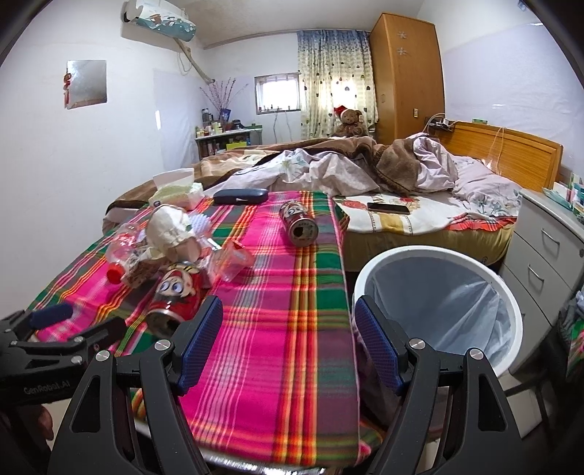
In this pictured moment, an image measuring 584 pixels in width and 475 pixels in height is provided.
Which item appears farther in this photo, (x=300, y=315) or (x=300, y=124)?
(x=300, y=124)

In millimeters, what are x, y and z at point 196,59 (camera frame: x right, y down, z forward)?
(-1115, -2286, 1944)

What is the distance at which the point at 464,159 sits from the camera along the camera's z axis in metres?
1.004

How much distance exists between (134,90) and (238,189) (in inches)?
69.43

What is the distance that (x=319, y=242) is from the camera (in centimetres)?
36.3

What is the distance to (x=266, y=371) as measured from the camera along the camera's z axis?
0.568ft

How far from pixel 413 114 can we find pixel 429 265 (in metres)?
1.995

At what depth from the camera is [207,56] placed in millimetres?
2129

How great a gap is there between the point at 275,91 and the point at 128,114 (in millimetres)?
1844

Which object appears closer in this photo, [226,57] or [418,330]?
[418,330]

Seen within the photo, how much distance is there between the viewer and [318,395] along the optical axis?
0.492 feet

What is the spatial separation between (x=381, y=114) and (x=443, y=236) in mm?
2051

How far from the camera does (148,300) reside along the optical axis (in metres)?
0.258

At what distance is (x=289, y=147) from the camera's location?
63.40 inches

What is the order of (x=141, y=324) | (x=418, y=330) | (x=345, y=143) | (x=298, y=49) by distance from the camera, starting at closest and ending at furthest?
(x=141, y=324)
(x=418, y=330)
(x=345, y=143)
(x=298, y=49)

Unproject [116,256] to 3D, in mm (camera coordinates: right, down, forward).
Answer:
(-269, 22, 285)

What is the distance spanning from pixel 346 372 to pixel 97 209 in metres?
1.728

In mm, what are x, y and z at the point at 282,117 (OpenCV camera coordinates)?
(-40, -1575, 2539)

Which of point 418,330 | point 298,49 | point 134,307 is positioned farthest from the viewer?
point 298,49

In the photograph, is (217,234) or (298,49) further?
(298,49)

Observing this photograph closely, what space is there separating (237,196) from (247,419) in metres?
0.487

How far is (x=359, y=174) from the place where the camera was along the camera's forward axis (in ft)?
2.928

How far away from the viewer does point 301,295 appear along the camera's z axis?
258mm
